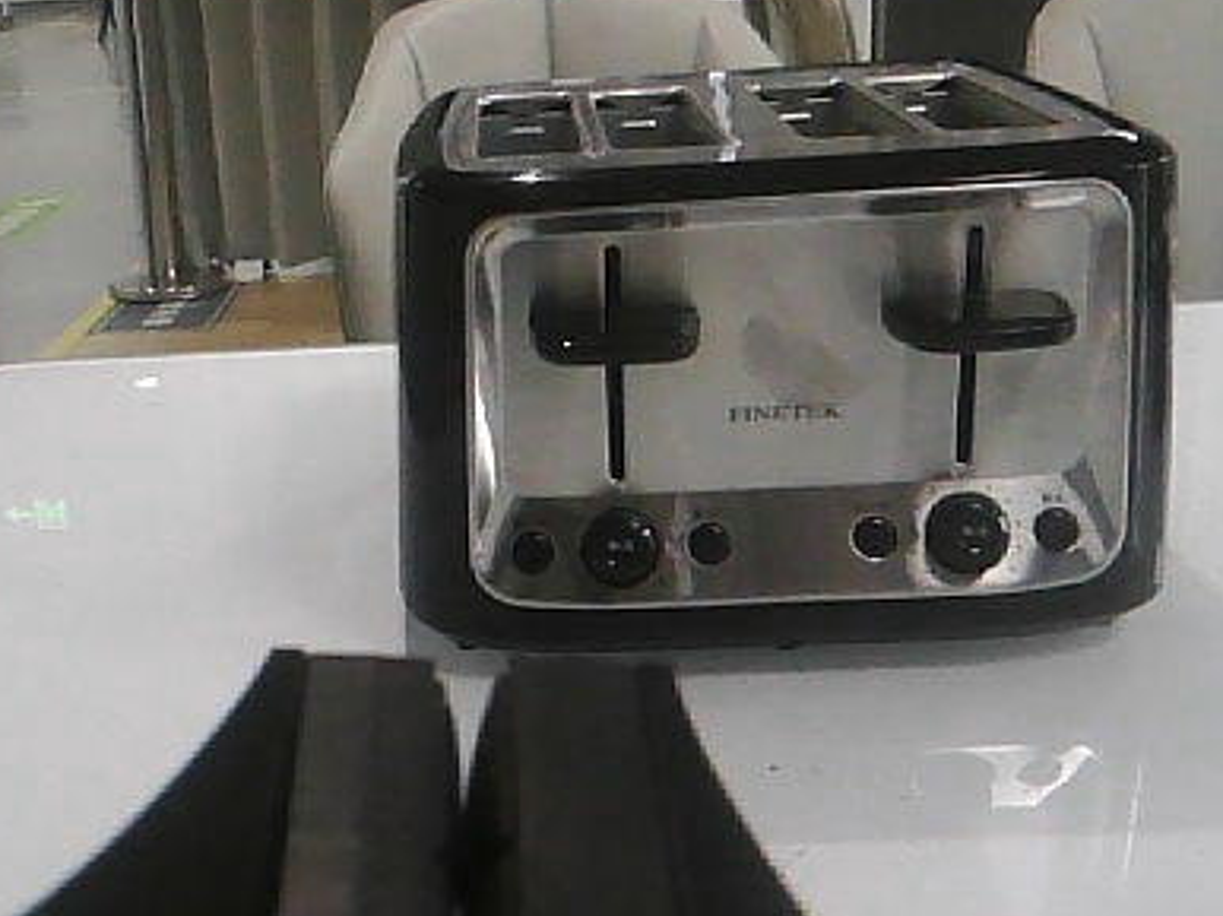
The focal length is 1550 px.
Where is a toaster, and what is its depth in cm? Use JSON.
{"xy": [781, 356], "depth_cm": 51.0}
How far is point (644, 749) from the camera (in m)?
0.103
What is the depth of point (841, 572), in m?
0.524
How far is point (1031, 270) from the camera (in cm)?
49.8
